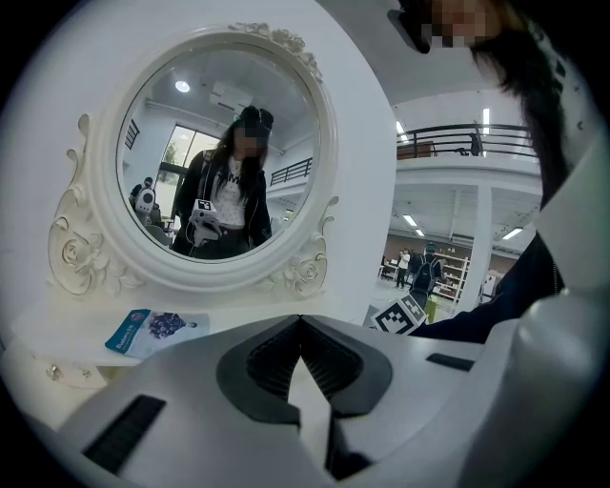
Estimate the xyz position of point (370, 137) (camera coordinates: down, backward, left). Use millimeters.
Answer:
(-465, -514, -285)

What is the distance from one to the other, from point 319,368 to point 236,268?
0.818 feet

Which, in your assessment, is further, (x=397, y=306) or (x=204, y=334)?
(x=397, y=306)

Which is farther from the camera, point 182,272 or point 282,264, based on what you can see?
point 282,264

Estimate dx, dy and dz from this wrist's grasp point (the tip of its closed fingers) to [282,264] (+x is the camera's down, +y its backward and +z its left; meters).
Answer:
(-0.004, -0.224, 0.061)

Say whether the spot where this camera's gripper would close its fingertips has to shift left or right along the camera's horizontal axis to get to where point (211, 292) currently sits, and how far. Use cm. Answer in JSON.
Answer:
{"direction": "left", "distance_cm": 19.2}

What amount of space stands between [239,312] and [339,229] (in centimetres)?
36.8

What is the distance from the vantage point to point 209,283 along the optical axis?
23.9 cm

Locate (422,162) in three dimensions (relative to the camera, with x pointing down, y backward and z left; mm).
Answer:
(-1463, -1949, -2110)

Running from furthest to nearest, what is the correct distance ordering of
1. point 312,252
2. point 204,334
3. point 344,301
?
point 344,301, point 312,252, point 204,334

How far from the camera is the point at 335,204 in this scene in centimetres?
42.1

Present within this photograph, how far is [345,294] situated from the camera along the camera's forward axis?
57.9cm

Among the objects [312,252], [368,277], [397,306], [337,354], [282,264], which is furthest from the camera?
[368,277]

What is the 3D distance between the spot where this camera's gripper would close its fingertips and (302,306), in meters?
0.325

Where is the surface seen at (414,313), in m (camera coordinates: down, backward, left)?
(0.130, -0.217, -0.205)

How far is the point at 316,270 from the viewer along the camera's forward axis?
16.11 inches

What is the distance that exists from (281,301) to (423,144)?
3716 millimetres

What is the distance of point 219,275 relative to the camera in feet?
0.825

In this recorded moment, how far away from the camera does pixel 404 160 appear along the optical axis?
223.1cm

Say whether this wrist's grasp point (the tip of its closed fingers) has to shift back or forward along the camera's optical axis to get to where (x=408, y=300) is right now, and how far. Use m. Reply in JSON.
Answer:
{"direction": "forward", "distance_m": 0.131}

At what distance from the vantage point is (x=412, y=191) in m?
2.487

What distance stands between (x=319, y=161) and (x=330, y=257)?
0.289 metres

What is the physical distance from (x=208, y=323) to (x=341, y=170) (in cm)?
51.4

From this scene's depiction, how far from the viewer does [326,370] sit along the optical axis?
6.9 centimetres

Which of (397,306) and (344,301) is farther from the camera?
(344,301)

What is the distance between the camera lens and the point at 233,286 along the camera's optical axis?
26.9cm

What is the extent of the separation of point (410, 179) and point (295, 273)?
9.836 feet
